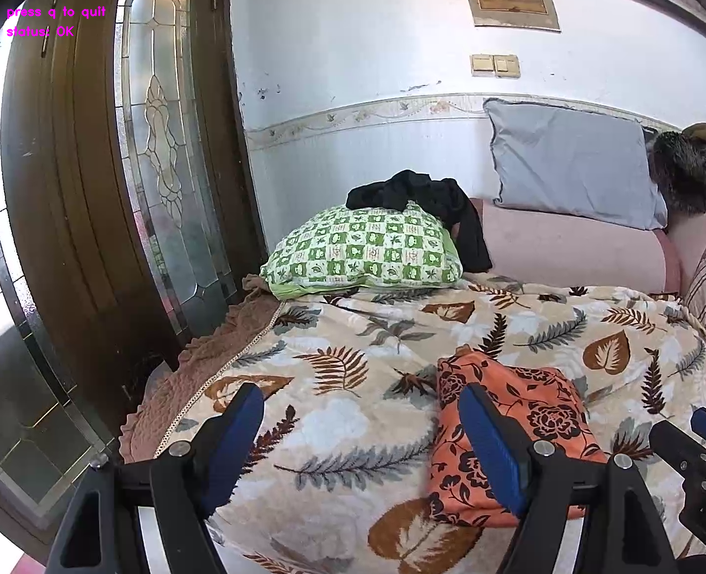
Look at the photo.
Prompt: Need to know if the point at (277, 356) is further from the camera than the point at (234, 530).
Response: Yep

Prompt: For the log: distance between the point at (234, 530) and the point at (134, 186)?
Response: 39.9in

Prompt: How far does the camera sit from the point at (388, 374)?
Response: 20.5in

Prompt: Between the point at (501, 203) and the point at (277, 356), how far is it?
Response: 29.7in

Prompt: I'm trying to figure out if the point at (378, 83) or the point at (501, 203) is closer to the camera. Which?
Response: The point at (501, 203)

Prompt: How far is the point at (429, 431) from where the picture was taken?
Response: 15.4in

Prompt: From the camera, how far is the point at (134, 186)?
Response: 31.1in

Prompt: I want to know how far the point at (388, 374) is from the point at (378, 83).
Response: 39.5in

